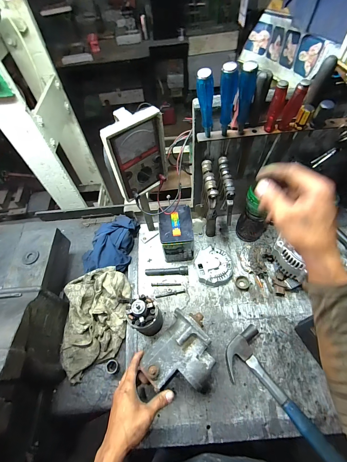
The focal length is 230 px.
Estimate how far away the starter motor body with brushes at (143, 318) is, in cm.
54.5
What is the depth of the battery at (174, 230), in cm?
68.8
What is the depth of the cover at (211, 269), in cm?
67.1
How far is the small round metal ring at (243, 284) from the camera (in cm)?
65.0
